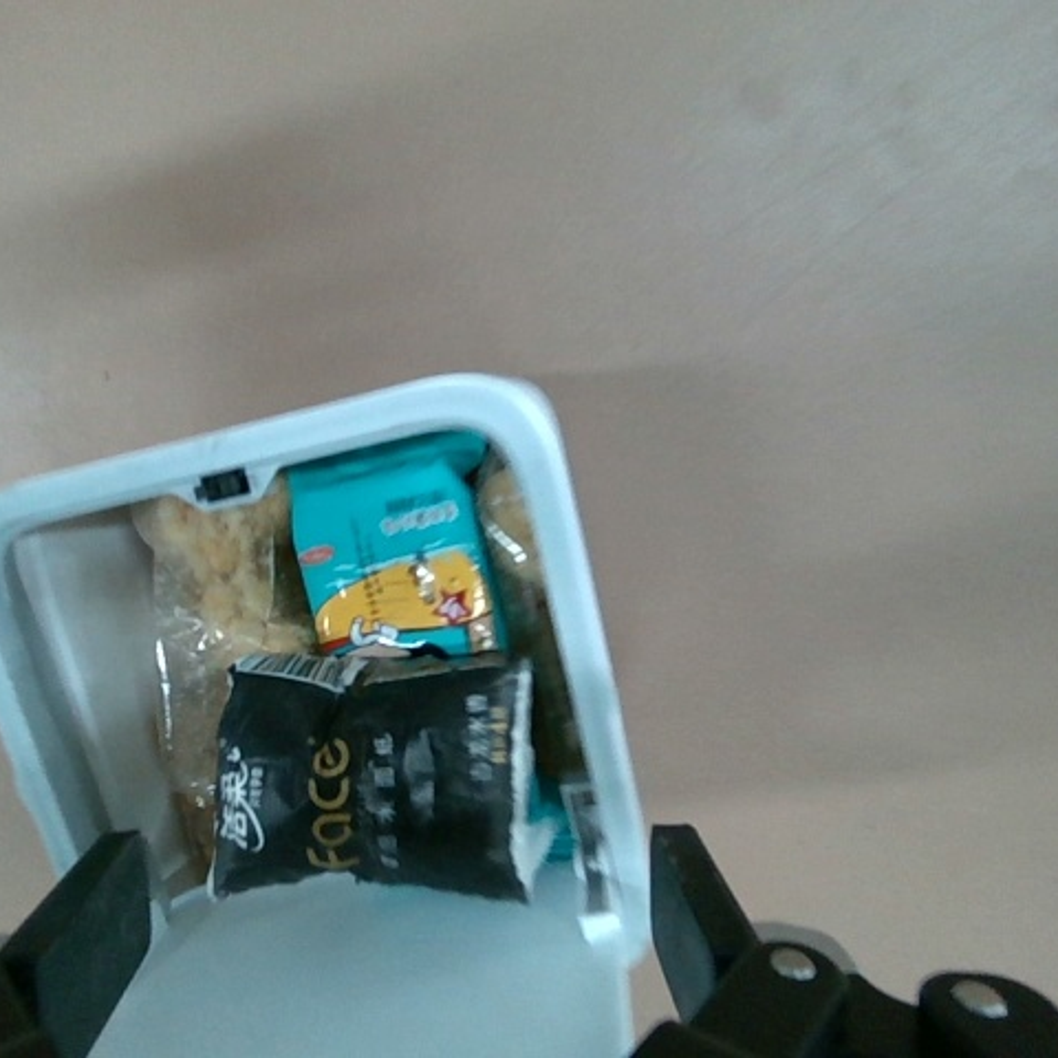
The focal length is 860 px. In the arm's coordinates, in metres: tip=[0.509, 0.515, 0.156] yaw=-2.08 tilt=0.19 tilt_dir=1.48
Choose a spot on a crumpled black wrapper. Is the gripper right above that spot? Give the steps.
Crumpled black wrapper: pixel (375, 776)
Where the gripper would land: (428, 778)
Offset right in the picture ≈ -0.012 m
Offset up in the picture ≈ -0.001 m
Picture right, in the arm's axes = (cos(yaw), sin(yaw)) = (cos(-2.08), sin(-2.08)) = (-0.487, -0.873)
Picture up, in the arm's axes = (-sin(yaw), cos(yaw)) = (0.873, -0.487)
Move = offset right * picture right + offset up * picture up = -0.012 * (-0.487, -0.873) + (-0.001) * (0.873, -0.487) = (0.005, 0.011) m
New position = tip + move = (0.509, 0.515) + (0.005, 0.011) = (0.514, 0.526) m
Distance to move = sqrt(0.005^2 + 0.011^2) = 0.012 m
Lined up (within 0.02 m)? 0.012 < 0.02, so yes
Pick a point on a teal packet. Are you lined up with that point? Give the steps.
Teal packet: pixel (395, 565)
Where the gripper would land: (428, 778)
Offset right in the picture ≈ -0.012 m
Offset up in the picture ≈ 0.042 m
Picture right, in the arm's axes = (cos(yaw), sin(yaw)) = (cos(-2.08), sin(-2.08)) = (-0.487, -0.873)
Picture up, in the arm's axes = (-sin(yaw), cos(yaw)) = (0.873, -0.487)
Move = offset right * picture right + offset up * picture up = -0.012 * (-0.487, -0.873) + 0.042 * (0.873, -0.487) = (0.043, -0.010) m
New position = tip + move = (0.509, 0.515) + (0.043, -0.010) = (0.552, 0.505) m
Distance to move = sqrt(0.043^2 + (-0.010)^2) = 0.044 m
Lined up (within 0.02 m)? 0.044 >= 0.02, so no
